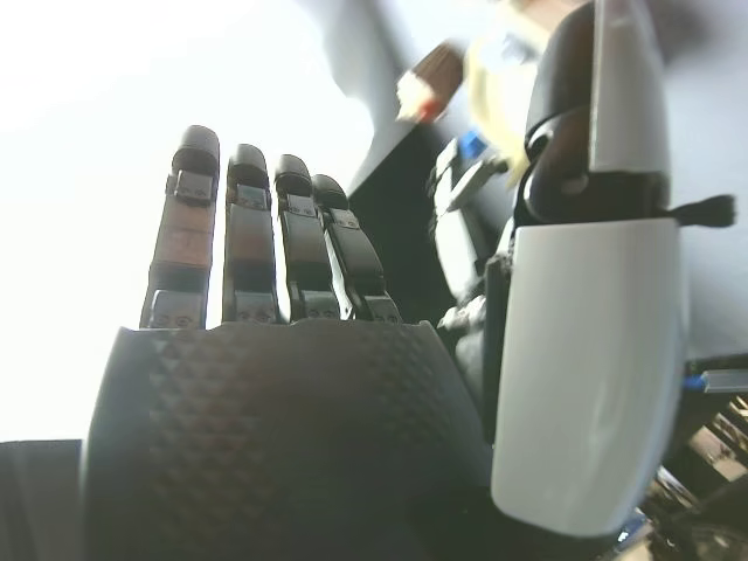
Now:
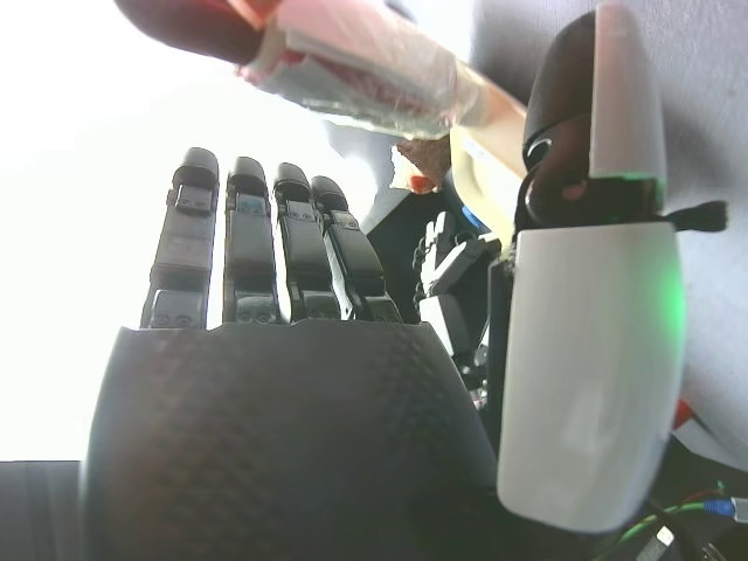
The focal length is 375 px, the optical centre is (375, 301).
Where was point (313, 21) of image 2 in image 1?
out of view
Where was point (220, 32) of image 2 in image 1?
out of view
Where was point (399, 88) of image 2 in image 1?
out of view
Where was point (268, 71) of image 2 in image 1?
out of view
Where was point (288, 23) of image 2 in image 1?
out of view
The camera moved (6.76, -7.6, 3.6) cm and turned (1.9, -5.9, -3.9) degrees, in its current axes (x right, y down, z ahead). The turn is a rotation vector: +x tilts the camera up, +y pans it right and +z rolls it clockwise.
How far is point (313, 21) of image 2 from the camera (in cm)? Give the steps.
Same point in image 1: out of view, so can't triangulate
Estimated depth: about 9.7 cm
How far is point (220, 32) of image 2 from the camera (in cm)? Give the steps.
Same point in image 1: out of view, so can't triangulate
Estimated depth: about 9.2 cm
